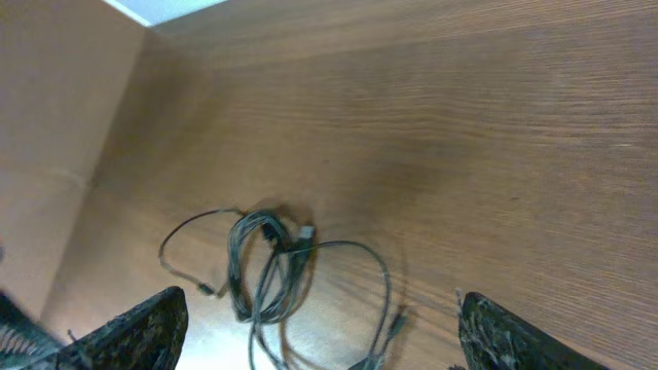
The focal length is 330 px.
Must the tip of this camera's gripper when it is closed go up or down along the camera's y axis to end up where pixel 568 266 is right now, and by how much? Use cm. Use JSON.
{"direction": "down", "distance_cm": 2.2}

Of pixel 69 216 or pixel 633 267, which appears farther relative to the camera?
pixel 69 216

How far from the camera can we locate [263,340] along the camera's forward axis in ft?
1.185

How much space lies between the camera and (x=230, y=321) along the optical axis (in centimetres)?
39.8

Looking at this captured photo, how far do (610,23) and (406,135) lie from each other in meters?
0.174

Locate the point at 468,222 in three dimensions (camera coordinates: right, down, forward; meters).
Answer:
(0.116, 0.031, 0.271)

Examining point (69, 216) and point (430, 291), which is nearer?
point (430, 291)

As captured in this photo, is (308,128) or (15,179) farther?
(15,179)

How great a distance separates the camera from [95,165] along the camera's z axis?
2.621 ft

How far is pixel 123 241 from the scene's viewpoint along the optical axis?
2.014 feet

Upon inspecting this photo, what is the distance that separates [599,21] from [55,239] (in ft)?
3.297

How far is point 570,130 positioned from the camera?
0.247 meters

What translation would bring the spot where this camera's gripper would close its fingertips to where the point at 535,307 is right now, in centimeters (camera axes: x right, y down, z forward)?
(14.5, 5.1, 13.5)

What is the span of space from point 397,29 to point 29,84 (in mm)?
775

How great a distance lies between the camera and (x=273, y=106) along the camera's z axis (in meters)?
0.462

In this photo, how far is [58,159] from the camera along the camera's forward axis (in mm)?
747

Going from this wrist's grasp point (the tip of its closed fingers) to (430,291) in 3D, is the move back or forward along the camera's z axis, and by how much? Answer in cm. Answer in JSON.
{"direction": "forward", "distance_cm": 17.9}

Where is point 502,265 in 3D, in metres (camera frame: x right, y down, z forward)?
(0.132, 0.061, 0.248)

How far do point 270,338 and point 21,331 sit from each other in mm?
211

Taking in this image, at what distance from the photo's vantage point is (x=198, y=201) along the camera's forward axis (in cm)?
50.4

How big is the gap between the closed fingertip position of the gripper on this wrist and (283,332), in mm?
286

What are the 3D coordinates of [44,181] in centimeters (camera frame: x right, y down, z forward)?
(-62.4, -0.6, 73.3)

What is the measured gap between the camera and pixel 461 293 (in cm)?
26.0

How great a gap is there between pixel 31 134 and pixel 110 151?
146 millimetres

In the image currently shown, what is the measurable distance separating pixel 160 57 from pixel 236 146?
1.431 ft

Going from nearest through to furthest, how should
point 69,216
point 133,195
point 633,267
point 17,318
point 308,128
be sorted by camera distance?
1. point 633,267
2. point 17,318
3. point 308,128
4. point 133,195
5. point 69,216

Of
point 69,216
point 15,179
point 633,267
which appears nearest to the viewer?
point 633,267
